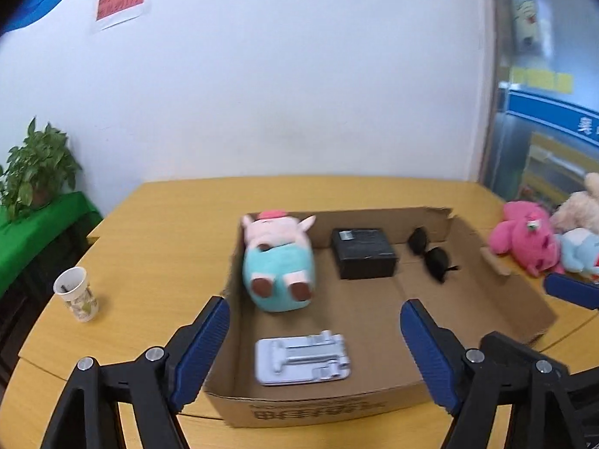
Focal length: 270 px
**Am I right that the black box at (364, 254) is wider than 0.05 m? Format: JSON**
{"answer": true}

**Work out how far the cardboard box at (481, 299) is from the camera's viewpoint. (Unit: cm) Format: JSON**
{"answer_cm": 39.1}

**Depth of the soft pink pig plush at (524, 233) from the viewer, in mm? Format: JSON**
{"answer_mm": 454}

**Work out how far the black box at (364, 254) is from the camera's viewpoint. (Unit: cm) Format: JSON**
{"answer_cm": 42.9}

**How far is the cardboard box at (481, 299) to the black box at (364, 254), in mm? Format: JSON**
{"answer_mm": 234}

